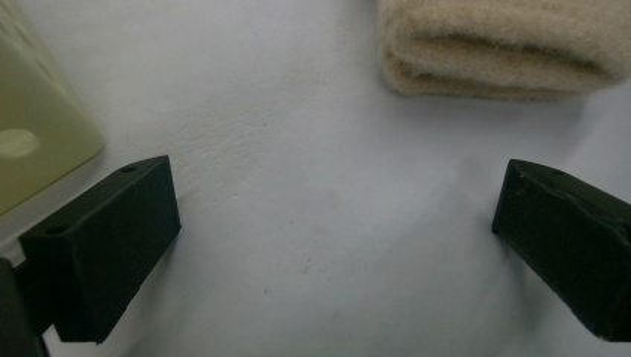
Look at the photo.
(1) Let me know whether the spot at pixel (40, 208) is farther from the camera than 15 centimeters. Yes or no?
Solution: No
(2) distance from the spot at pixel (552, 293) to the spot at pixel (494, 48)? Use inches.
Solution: 2.8 inches
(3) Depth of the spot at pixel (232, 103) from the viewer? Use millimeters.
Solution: 114 millimeters
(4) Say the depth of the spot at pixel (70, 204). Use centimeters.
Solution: 6.1 centimeters
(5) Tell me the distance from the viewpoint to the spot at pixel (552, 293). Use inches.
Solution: 3.5 inches
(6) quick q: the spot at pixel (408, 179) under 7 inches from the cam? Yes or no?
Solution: Yes
